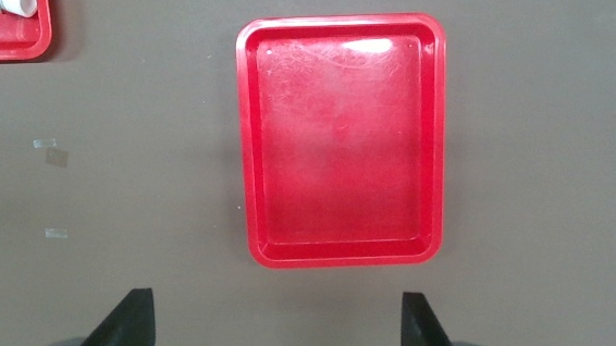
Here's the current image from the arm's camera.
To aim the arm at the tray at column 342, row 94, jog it 0.059 m right and 0.084 m up.
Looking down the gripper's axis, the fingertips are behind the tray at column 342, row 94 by 0.415 m.
